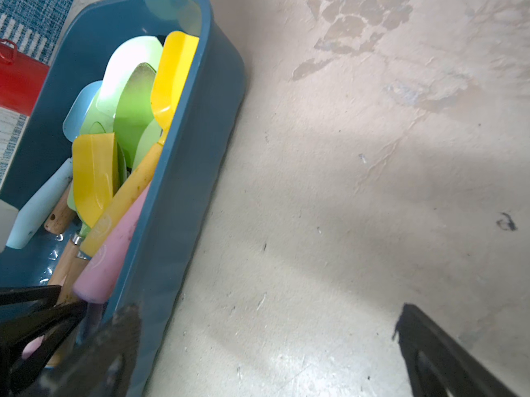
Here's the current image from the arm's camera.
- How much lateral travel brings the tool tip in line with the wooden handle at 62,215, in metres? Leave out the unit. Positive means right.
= -0.243
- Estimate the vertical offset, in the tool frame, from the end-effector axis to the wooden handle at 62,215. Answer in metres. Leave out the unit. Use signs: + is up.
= -0.098
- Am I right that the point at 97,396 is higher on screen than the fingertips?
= no
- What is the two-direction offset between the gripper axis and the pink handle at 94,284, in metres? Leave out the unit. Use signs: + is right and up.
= -0.127, -0.069
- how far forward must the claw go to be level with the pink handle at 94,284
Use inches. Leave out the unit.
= 3.0
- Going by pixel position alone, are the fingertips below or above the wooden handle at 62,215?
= below
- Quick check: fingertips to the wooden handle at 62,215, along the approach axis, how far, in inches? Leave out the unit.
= 7.7
